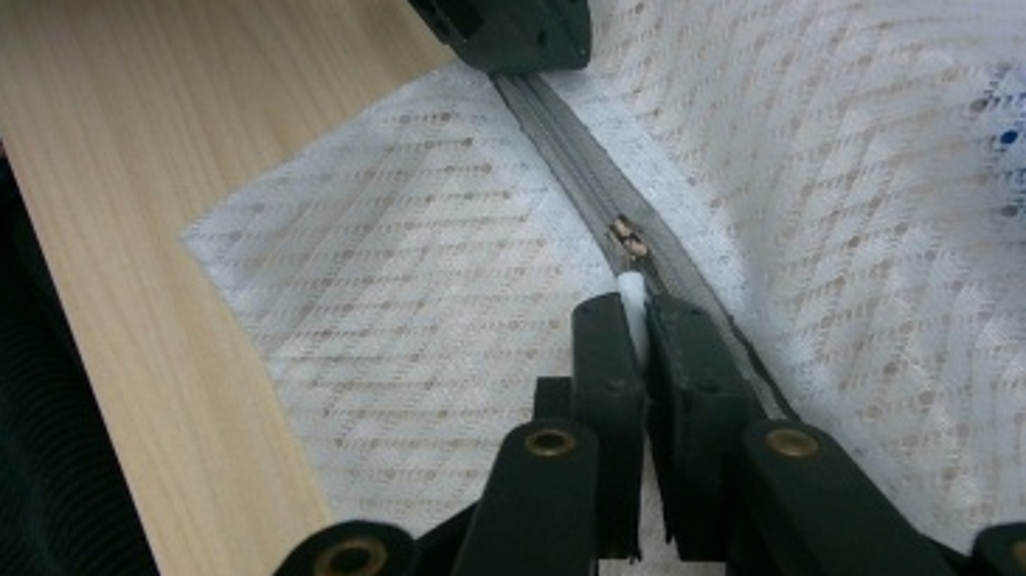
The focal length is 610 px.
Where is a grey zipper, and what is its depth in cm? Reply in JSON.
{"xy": [636, 240], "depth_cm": 11.7}
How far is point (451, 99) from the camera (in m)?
0.13
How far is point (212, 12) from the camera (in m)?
0.15
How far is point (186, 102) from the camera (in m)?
0.15
